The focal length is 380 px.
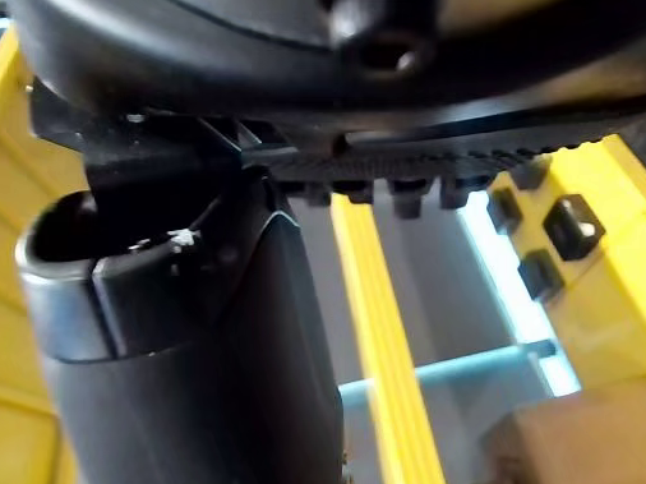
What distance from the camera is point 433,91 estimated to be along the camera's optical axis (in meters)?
0.055

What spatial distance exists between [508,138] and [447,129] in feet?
0.044

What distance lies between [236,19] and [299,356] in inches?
2.11

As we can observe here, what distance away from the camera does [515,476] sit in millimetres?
605

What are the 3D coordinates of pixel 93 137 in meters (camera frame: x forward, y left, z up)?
(0.066, 0.038, 0.018)

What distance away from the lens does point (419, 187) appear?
0.291 ft

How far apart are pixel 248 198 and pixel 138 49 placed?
26 millimetres

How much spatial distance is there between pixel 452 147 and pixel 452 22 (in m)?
0.024

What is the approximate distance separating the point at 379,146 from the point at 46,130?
0.057 metres

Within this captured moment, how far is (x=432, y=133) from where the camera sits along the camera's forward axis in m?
0.065

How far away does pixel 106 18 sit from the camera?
0.050m

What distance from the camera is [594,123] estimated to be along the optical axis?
0.064m

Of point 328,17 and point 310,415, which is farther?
point 310,415

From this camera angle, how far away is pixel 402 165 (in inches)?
3.01

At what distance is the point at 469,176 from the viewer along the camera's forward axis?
3.23 inches

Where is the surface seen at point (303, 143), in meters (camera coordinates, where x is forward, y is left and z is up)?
(0.068, 0.003, 0.017)

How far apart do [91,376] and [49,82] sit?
4.6cm

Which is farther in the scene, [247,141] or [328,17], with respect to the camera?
[247,141]

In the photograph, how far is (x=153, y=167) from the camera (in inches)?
2.56

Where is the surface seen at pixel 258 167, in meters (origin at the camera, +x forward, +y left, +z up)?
(0.073, 0.012, 0.014)
